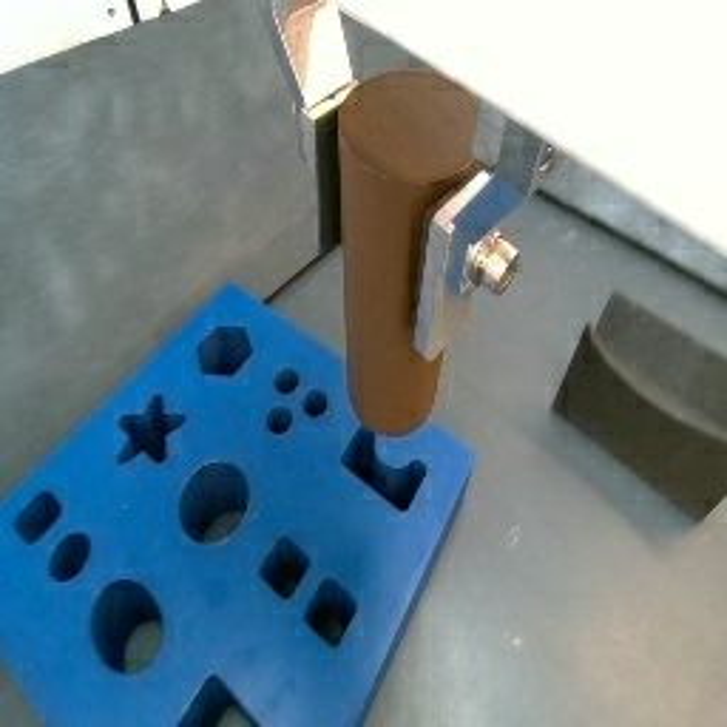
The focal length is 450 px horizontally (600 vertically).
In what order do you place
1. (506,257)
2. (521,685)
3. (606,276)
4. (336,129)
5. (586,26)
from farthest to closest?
(606,276) → (521,685) → (336,129) → (506,257) → (586,26)

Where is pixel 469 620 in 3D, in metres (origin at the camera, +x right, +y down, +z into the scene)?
(0.075, 0.124, 0.289)

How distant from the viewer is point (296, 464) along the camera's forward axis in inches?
11.37

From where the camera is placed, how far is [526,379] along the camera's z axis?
0.395m

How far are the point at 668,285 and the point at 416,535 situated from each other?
1.264ft

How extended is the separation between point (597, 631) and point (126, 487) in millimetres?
310

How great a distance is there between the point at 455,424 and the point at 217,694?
22.7cm

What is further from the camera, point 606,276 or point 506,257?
point 606,276

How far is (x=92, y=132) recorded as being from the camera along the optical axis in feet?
1.152

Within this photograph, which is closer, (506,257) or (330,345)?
(506,257)

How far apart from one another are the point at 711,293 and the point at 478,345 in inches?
10.41

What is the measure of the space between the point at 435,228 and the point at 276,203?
1.168ft

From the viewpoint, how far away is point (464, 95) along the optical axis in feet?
0.445

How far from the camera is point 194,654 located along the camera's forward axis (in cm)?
22.8

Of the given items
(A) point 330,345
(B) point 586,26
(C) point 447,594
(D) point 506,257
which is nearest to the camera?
(B) point 586,26

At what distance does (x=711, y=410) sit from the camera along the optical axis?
0.366m

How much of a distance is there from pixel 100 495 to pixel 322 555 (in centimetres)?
14.2

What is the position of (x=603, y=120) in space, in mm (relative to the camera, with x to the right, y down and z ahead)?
(37, -27, 65)

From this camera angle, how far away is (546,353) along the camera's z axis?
41.2cm

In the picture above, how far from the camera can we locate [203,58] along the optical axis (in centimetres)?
40.4

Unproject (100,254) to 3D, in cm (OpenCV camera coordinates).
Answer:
(-20.3, -6.7, 35.2)

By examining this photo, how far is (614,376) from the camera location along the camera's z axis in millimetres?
325

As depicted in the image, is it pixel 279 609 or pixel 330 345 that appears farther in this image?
pixel 330 345
